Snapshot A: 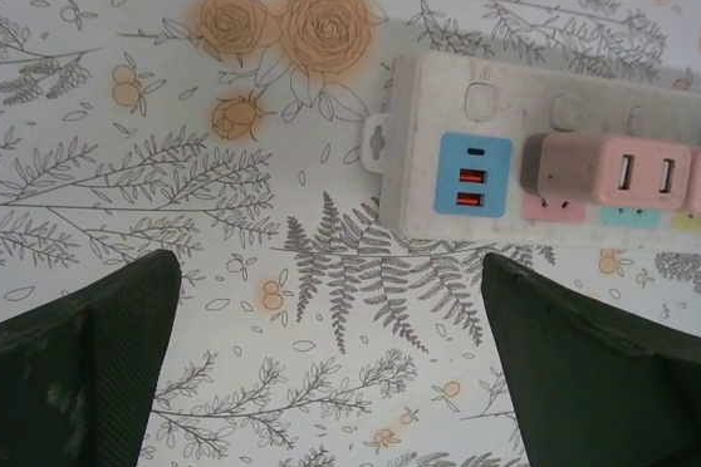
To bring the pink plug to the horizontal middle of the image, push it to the left.
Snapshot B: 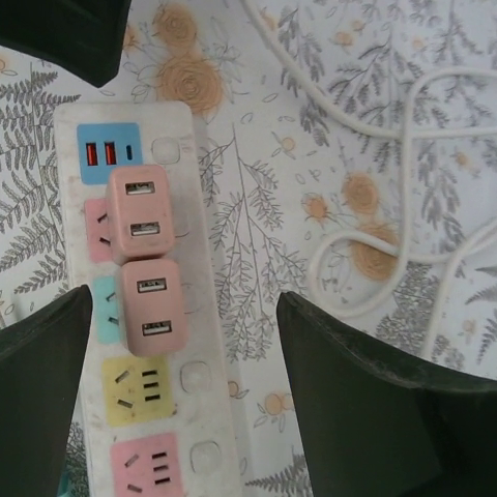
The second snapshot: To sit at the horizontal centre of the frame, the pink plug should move right.
